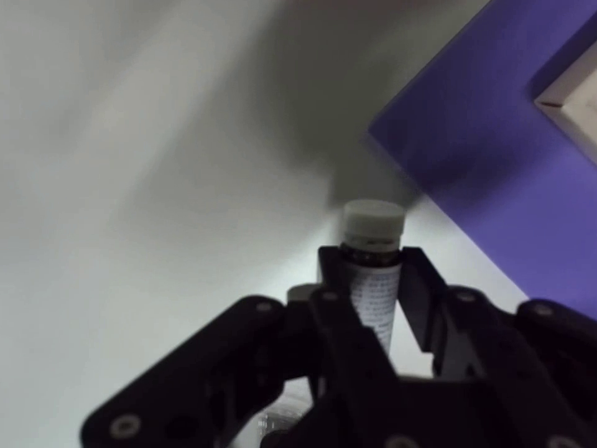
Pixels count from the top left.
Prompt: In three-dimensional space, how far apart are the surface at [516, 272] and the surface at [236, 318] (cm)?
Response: 15.5

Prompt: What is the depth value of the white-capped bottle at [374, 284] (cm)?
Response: 15.7

